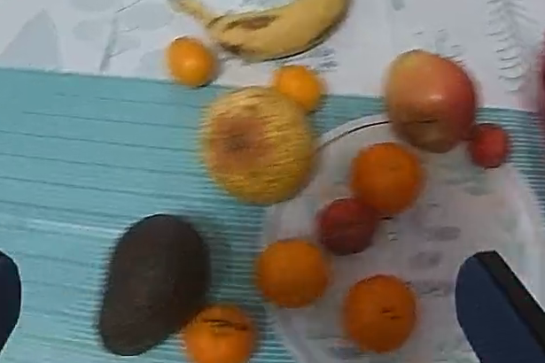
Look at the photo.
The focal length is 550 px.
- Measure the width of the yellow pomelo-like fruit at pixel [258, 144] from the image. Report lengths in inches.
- Approx. 2.6in
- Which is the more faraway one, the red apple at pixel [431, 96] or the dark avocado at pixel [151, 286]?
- The red apple
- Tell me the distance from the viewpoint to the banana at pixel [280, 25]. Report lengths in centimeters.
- Approx. 37.9cm
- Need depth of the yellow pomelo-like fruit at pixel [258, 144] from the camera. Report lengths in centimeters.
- Approx. 30.4cm
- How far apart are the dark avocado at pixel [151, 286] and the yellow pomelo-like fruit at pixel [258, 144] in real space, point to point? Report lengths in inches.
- Approx. 3.8in
